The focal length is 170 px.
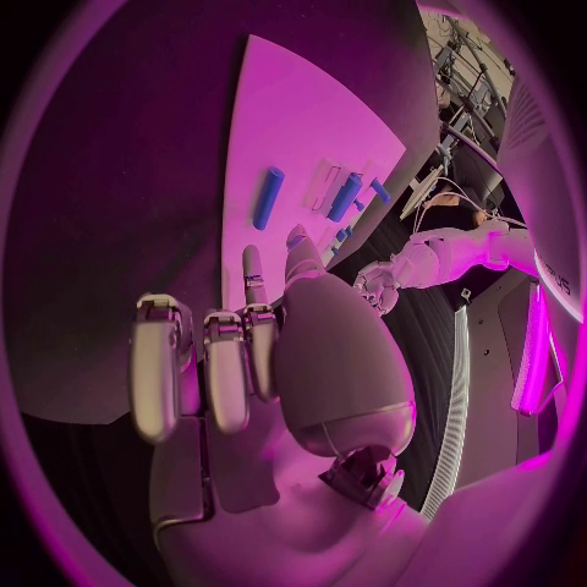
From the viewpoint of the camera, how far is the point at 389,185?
1.232ft

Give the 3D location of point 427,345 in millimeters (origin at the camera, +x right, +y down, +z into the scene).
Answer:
(1591, 485, 1474)

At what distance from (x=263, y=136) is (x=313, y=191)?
0.094 meters

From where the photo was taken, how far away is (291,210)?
0.629 feet

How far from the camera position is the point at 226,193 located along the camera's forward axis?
0.120 metres

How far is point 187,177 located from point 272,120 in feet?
0.225

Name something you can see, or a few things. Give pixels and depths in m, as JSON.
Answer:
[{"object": "peg", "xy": [268, 198], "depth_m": 0.133}]

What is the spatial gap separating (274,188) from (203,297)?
0.141 m

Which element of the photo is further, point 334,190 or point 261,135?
point 334,190

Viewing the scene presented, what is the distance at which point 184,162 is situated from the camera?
8.1 centimetres

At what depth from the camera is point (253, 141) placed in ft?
0.331

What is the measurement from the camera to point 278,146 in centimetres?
11.6

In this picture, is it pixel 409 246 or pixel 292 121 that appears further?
pixel 409 246

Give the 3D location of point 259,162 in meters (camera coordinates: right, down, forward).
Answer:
(-0.024, -0.085, 0.118)

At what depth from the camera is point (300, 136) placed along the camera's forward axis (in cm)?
11.9

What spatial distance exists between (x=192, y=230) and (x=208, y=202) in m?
0.024

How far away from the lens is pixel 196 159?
8.6 cm

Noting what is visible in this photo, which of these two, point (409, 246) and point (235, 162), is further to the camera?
point (409, 246)
